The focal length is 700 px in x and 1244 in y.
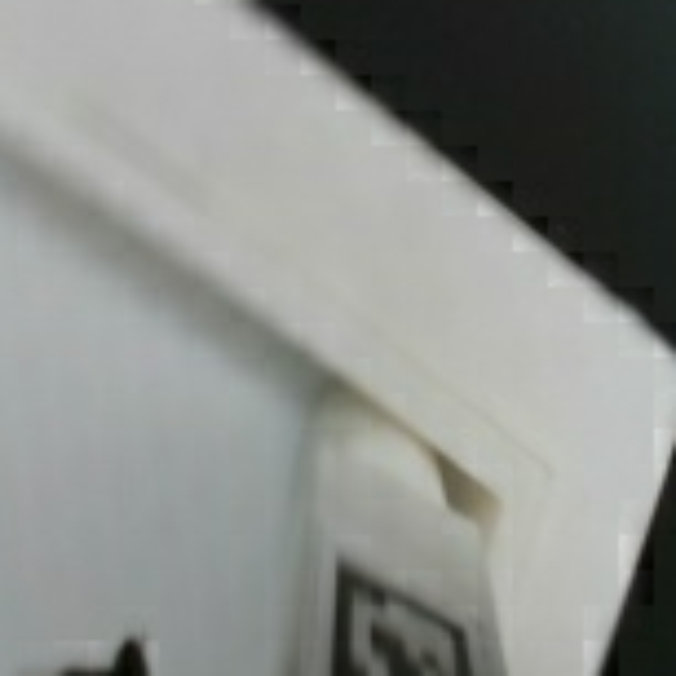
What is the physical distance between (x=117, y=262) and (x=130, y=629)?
0.158 ft

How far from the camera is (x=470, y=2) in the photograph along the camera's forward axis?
14.8 cm

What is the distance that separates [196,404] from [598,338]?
3.37 inches

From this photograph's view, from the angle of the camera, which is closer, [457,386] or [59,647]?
[457,386]

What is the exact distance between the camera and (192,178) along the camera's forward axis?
0.126 metres

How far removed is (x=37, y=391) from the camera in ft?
0.515

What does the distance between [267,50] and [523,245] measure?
50 mm

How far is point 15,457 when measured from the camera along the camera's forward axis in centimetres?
15.9

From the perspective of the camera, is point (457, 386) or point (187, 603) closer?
point (457, 386)

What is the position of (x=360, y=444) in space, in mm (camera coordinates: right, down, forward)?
(4, 12, 136)

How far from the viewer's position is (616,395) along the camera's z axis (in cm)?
13.0

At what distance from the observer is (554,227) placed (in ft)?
0.502

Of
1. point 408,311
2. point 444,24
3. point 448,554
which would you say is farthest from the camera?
point 444,24

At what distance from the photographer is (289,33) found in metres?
0.149

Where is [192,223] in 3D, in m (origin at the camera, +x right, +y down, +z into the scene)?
(-0.026, -0.012, 0.127)

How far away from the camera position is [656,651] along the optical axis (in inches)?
6.51

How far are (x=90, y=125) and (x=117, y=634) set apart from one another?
7.1 centimetres

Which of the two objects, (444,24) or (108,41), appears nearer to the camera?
(108,41)

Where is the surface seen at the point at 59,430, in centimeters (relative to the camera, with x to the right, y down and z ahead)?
(-6.1, 1.2, 15.8)

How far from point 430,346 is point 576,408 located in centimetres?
2.9

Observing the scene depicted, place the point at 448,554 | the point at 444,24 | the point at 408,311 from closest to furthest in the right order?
the point at 448,554 < the point at 408,311 < the point at 444,24

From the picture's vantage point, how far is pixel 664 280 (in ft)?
0.506
